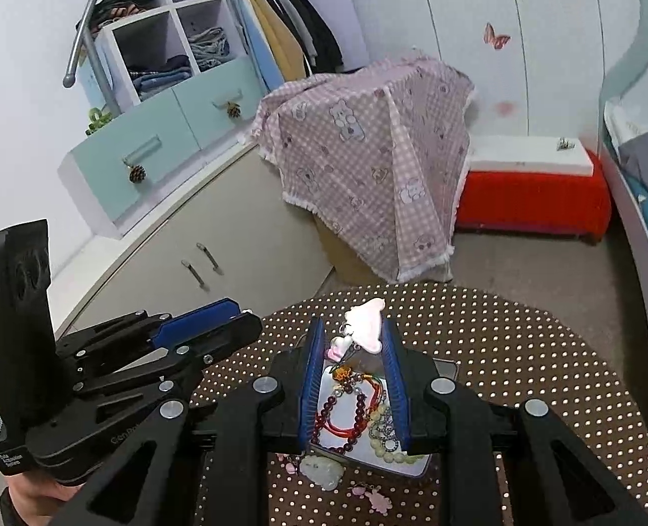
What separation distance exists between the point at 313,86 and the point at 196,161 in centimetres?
51.1

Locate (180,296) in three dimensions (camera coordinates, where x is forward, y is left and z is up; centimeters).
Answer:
(80.5, 40.4, -9.5)

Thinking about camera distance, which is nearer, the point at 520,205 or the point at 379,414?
the point at 379,414

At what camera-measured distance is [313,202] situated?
3.700ft

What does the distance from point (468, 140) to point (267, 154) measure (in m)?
0.825

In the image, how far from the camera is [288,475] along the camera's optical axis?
245 mm

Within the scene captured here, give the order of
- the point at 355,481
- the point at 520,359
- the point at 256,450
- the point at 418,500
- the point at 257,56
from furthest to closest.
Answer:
the point at 257,56
the point at 520,359
the point at 355,481
the point at 418,500
the point at 256,450

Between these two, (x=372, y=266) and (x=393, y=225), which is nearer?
(x=393, y=225)

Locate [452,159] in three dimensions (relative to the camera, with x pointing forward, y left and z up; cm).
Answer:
(109.1, -49.8, 40.6)

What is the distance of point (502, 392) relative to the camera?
0.760ft

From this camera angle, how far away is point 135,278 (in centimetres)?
69.1

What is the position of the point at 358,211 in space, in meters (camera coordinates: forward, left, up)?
(1.033, -0.114, 0.172)

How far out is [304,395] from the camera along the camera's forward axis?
7.6 centimetres

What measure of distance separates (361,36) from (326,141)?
2.414ft

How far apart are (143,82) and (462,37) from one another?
1.278 m

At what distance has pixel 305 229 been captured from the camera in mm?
1234

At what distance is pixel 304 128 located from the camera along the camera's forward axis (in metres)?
0.926

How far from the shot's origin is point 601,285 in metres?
0.880

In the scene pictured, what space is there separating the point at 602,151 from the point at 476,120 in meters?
0.655

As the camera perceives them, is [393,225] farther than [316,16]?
No

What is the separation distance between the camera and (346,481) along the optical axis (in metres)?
0.225

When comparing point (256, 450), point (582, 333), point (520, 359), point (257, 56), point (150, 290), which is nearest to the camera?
point (256, 450)
